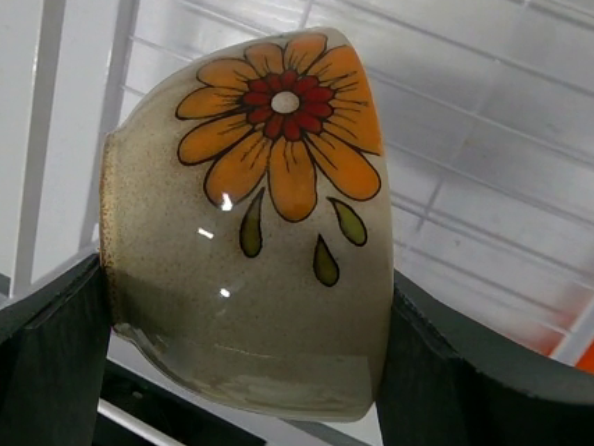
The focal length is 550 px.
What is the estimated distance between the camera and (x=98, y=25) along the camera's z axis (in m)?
0.314

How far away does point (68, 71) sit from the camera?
331 mm

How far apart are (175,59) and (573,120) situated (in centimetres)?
21.4

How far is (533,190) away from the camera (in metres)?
0.289

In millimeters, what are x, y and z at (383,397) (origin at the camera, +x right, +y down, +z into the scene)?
(20, 41, 132)

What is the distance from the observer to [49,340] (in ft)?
0.328

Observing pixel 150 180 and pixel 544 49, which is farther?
pixel 544 49

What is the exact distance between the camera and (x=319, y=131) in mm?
118

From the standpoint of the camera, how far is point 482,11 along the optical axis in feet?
0.861

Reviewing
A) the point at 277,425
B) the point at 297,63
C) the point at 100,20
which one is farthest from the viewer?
the point at 277,425

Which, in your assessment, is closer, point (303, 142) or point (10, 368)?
point (10, 368)

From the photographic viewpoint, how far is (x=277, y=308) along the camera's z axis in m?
0.112

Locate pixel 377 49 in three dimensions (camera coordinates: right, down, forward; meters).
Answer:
(0.042, -0.090, 0.281)

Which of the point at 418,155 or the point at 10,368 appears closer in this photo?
the point at 10,368

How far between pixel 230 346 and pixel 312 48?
72 mm

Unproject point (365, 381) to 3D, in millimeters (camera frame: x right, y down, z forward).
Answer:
(14, 34, 118)

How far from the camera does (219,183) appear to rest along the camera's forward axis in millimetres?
115

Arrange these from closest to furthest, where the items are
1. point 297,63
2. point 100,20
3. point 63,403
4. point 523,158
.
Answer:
point 63,403, point 297,63, point 523,158, point 100,20

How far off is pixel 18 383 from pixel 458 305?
277 millimetres

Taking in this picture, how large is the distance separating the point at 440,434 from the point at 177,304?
2.25 inches

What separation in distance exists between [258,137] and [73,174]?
28.2 centimetres

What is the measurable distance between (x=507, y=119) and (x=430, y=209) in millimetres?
62

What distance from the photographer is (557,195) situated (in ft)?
0.943
